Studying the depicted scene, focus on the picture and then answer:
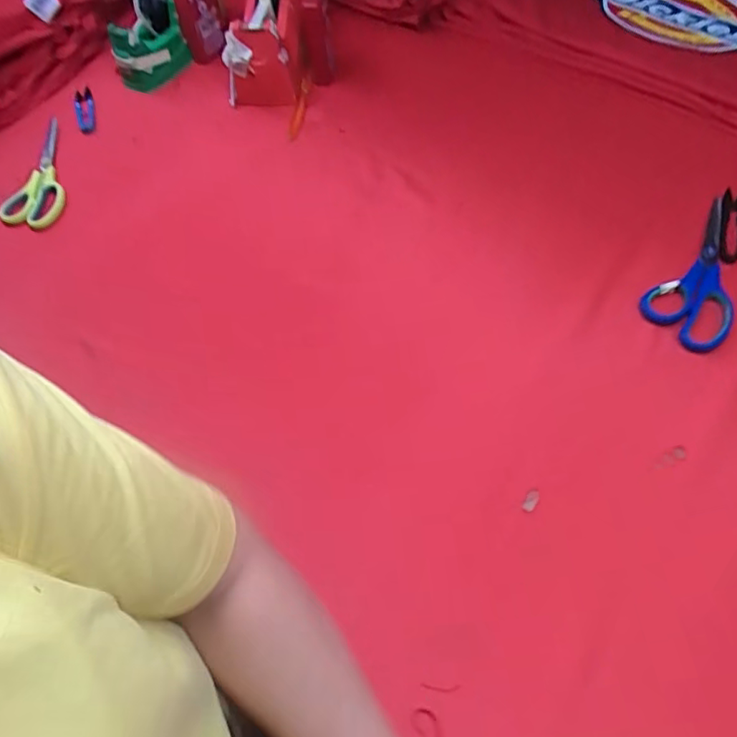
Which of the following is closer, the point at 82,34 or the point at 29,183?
the point at 29,183

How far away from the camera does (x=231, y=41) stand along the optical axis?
659 mm

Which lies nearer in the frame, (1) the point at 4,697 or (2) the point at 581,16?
(1) the point at 4,697

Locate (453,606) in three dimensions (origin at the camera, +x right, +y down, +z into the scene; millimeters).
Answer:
(63, 176, 417)

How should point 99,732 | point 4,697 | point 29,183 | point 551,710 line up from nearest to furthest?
1. point 4,697
2. point 99,732
3. point 551,710
4. point 29,183

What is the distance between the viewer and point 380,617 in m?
0.421

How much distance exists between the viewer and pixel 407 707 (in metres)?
0.380

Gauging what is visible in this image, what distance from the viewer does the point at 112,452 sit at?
0.267 metres

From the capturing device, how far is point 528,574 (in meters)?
0.421

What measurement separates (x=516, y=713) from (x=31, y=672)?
306 millimetres

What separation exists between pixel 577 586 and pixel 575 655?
4.7 cm

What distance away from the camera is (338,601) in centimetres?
43.9

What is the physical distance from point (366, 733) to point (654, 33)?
801 millimetres

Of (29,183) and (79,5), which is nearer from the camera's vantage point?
(29,183)

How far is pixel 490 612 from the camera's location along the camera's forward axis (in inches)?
16.14

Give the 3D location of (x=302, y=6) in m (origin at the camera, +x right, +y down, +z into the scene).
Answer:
(-0.079, -0.432, 0.682)

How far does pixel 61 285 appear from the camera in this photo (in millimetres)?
712

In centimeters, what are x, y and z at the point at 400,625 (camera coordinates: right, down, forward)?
(2.4, 18.9, 41.4)

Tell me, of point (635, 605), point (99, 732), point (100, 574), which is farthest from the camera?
point (635, 605)

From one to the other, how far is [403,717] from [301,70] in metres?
0.690

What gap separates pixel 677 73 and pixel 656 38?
71mm

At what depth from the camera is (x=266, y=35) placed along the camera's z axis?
0.666 meters

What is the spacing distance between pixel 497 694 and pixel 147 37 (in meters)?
0.844
